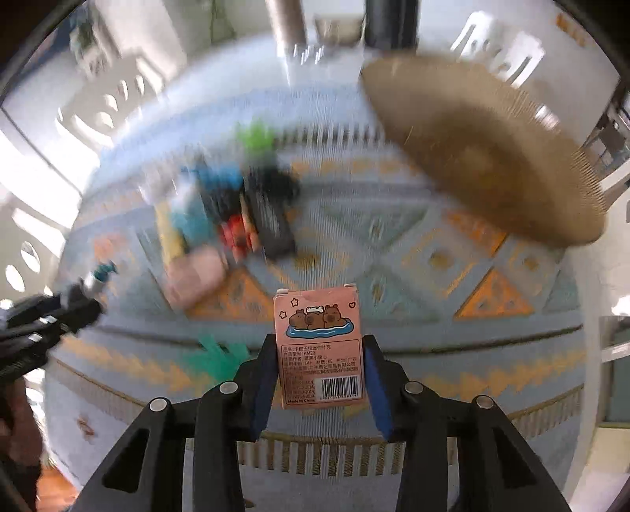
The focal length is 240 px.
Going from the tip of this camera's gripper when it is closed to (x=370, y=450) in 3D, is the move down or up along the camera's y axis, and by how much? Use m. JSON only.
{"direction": "down", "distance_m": 0.079}

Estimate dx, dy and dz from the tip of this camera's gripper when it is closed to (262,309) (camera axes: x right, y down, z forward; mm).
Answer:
(-41, -14, 40)

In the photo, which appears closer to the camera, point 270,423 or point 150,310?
point 270,423

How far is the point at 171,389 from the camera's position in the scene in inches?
6.07

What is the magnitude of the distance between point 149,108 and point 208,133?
29.9 centimetres

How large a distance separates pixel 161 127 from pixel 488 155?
0.47 metres

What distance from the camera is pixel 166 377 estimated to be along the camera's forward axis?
0.517 feet

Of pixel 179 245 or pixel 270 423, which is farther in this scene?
pixel 179 245

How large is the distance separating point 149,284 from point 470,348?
0.27 m

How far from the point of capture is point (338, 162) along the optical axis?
20.6cm

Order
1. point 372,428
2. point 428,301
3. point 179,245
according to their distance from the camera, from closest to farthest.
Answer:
point 372,428 < point 428,301 < point 179,245

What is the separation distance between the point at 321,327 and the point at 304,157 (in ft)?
0.57

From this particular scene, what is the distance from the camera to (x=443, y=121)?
19.9 centimetres

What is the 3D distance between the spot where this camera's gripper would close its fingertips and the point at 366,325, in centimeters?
4.4

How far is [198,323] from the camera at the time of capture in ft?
0.56

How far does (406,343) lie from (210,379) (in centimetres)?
14.2

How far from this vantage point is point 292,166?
8.27 inches

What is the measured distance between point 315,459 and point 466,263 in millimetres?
182

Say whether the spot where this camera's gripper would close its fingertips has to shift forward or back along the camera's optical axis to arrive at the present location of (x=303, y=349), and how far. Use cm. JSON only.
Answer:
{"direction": "back", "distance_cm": 2.5}

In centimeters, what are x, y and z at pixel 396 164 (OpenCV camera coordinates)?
(7.3, -10.6, 20.1)

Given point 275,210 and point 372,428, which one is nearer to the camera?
point 372,428

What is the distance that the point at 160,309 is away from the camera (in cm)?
17.7

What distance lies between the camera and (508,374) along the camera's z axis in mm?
133

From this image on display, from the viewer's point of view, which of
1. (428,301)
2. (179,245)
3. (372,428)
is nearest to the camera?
(372,428)

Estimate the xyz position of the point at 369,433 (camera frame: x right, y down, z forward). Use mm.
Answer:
(34, 103, 135)

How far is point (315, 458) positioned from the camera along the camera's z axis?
0.433 ft

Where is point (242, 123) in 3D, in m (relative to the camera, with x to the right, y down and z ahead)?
(-0.092, -0.189, 0.244)
